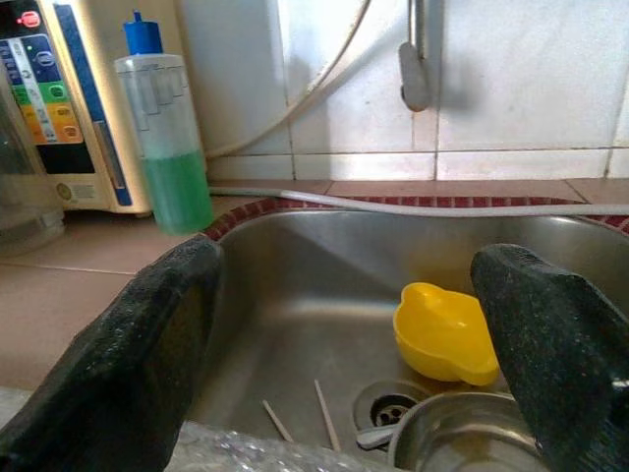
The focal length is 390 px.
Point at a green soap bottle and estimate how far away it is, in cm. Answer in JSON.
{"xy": [153, 78], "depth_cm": 34.7}
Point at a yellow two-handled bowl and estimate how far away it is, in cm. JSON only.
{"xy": [442, 333], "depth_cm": 42.5}
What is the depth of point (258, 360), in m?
0.439
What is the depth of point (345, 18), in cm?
45.6
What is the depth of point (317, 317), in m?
0.495
